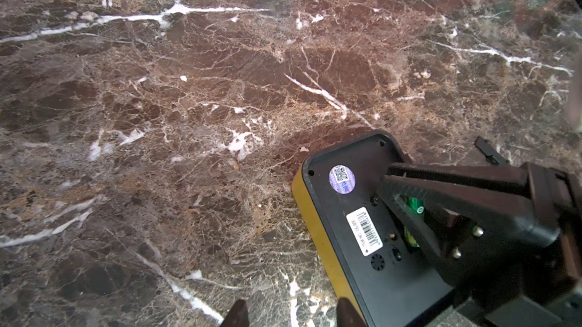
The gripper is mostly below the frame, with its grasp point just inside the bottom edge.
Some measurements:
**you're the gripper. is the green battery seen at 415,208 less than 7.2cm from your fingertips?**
No

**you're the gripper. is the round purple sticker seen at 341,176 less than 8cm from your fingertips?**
No

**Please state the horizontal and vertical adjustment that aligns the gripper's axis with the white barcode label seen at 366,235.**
Right by 6.0cm and down by 2.7cm

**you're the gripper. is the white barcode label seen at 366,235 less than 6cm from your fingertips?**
No

